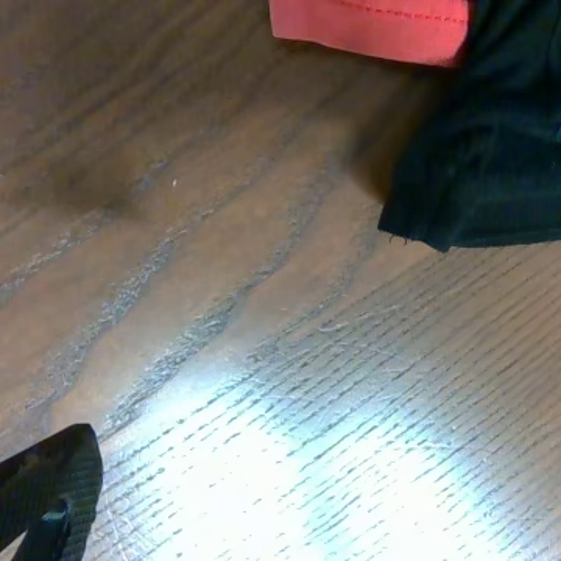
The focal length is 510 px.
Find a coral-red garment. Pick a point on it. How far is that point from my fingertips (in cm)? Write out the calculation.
Where the fingertips would meet: at (343, 464), depth ≈ 9.5 cm
Coral-red garment: at (399, 30), depth ≈ 14.0 cm
Ahead = object depth − fingertip depth = 14.0 − 9.5 = 4.5 cm
Right of the fingertips ≈ 1.6 cm
Down from the fingertips ≈ -10.4 cm
Distance = √(ahead² + right² + down²) = √(4.5² + 1.6² + (-10.4)²) = 11.4 cm
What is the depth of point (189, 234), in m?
0.155
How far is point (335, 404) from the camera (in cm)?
17.5
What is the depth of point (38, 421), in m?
0.158
